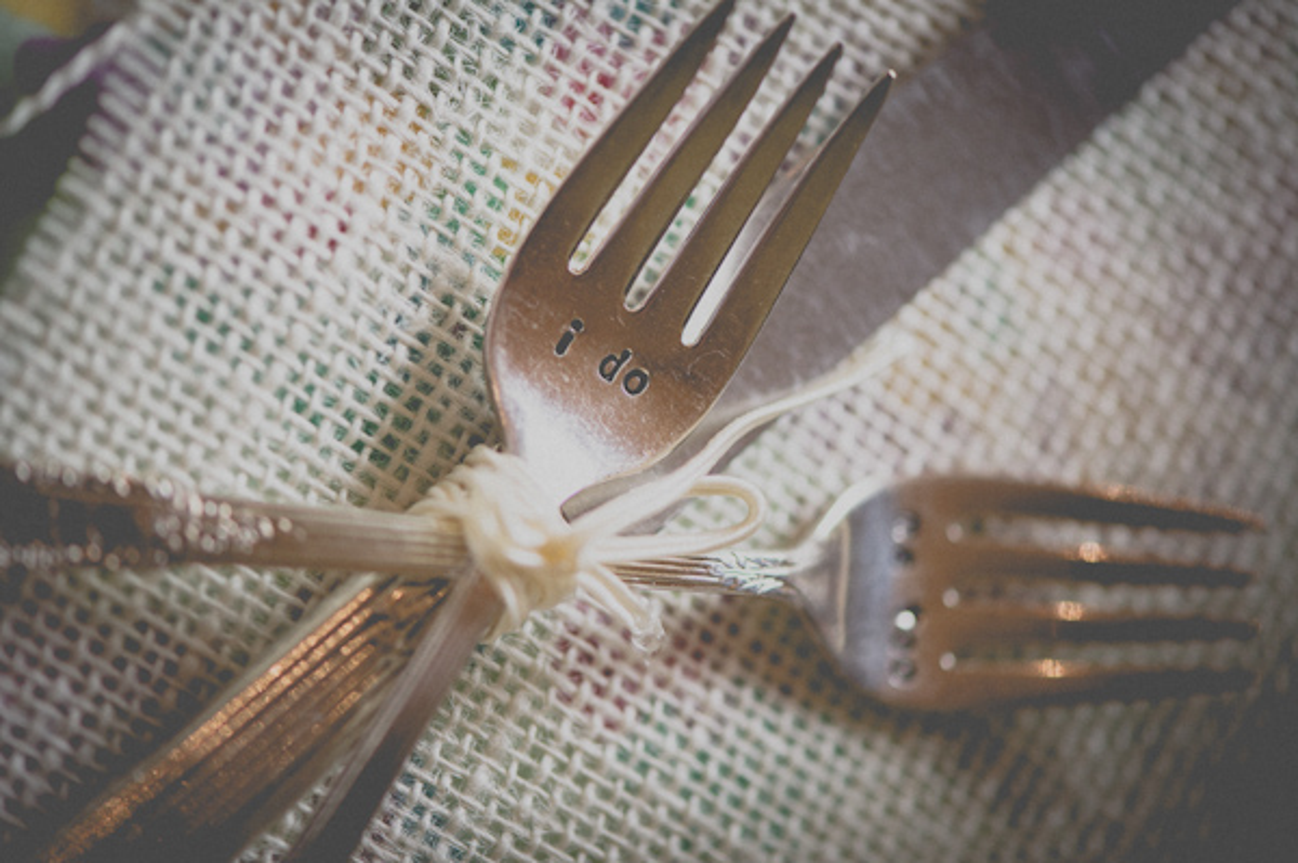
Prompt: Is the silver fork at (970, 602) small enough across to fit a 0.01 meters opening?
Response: Nope

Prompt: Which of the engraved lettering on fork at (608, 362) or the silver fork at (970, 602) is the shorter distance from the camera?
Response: The engraved lettering on fork

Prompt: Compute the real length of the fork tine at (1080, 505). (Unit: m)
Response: 0.05 meters

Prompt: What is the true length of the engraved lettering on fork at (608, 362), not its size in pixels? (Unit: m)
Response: 0.01 meters

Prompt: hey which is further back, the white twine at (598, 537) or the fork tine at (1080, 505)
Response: The fork tine

